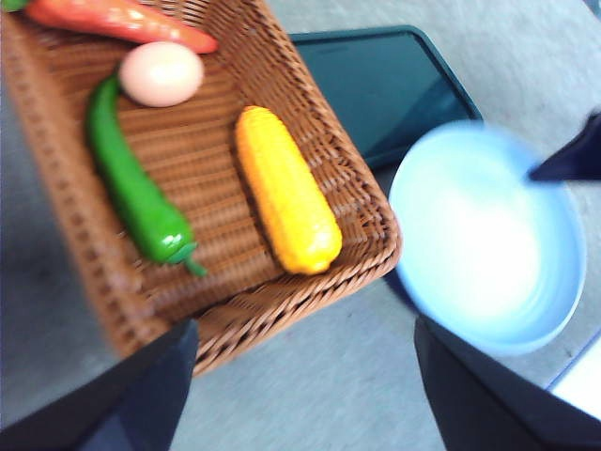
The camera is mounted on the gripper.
1. How far is the egg from where the fingertips are, in mm?
247 millimetres.
2. How far is the green pepper from where the fingertips are, in mm?
182 millimetres.
3. How far is the carrot from where the fingertips are, in mm?
284 millimetres.
4. How far is the corn from where the fingertips are, in mm?
181 millimetres.
